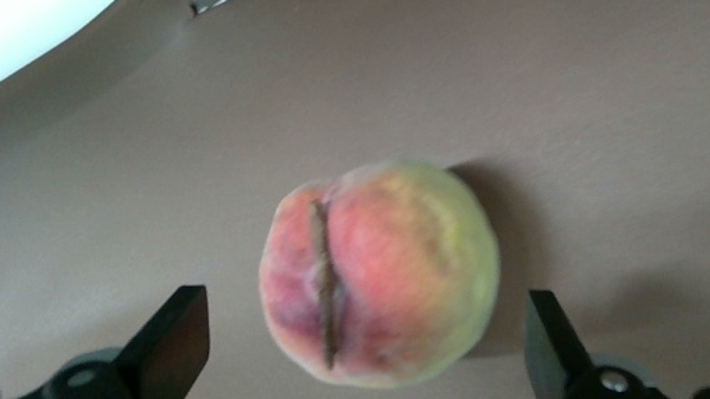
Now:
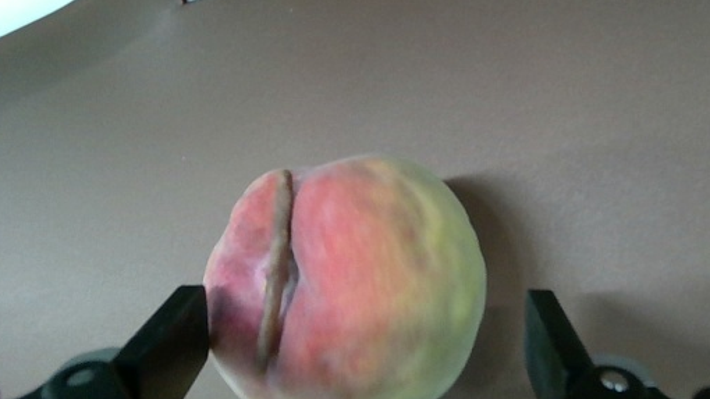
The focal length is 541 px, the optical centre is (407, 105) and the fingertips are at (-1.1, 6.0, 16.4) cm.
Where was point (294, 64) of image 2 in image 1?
[307, 59]
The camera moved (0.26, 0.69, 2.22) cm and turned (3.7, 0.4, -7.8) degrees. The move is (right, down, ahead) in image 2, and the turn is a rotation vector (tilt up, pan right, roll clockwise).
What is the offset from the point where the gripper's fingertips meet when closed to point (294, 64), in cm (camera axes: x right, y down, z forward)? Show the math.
In image 1: (307, 59)
Lens distortion: small
Corrected for the turn = (307, 59) rotated by (-3.7, -0.4, 7.8) degrees = (308, 81)
Shift in y = 81 - 64 = 17 px
Pixels from centre = 81 - 105 = -24 px
Depth = (focal length × move down - pixels from centre × move ahead) / shift = (541 × 0.69 - (-24) × 2.22) / 17 = (373.29 - (-53.28)) / 17 = 426.57 / 17 = 25.1 cm
Right of the camera = (x - centre x) × depth / focal length = (294 - 407) × 25.1 / 541 = -5.2 cm
Down from the camera = (y - centre y) × depth / focal length = (64 - 105) × 25.1 / 541 = -1.9 cm
From the fingertips = (right, down, depth) - fingertips = (-5.2, -1.9, 25.1) - (-1.1, 6.0, 16.4) = (-4.1, -7.9, 8.7) cm
Between the fingers? no
